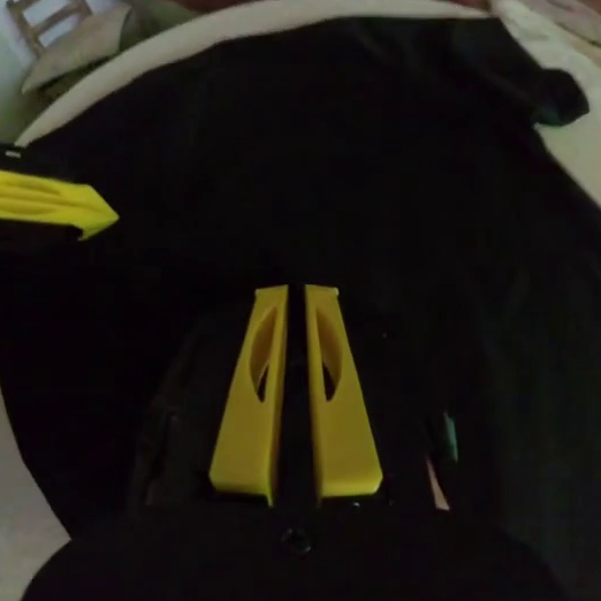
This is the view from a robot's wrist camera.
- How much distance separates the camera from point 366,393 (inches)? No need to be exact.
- 3 in
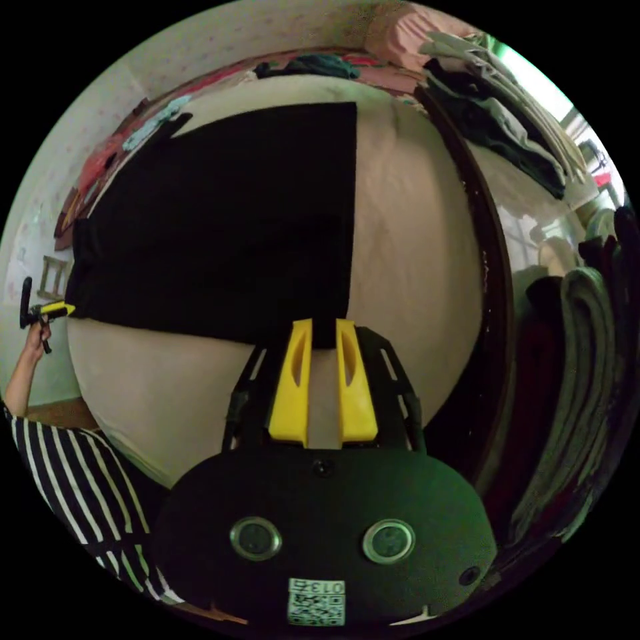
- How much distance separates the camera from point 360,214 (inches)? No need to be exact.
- 7 in
